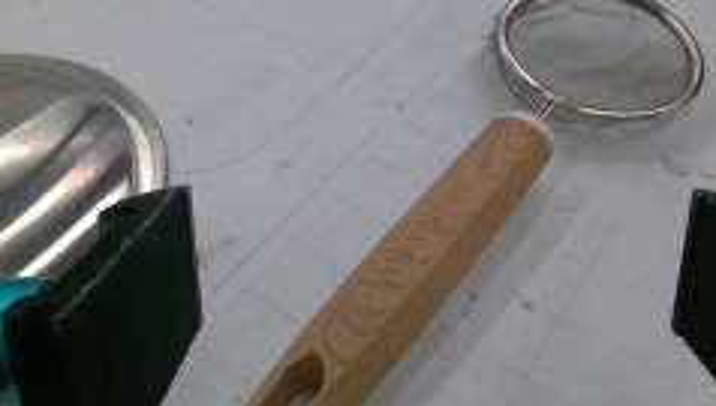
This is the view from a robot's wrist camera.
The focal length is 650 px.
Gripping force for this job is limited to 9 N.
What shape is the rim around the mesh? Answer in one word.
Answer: Round
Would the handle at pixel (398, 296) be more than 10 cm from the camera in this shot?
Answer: yes
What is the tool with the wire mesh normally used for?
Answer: Straining or sifting food
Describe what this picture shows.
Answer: A mesh strainer with a wooden handle lies on a scuffed white surface between two black gripper fingers, with part of a shiny metal dish or lid at the left.
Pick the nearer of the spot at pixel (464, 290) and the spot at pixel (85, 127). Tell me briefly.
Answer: That's the spot at pixel (464, 290).
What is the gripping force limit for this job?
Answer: The gripping force limit is 9 N.
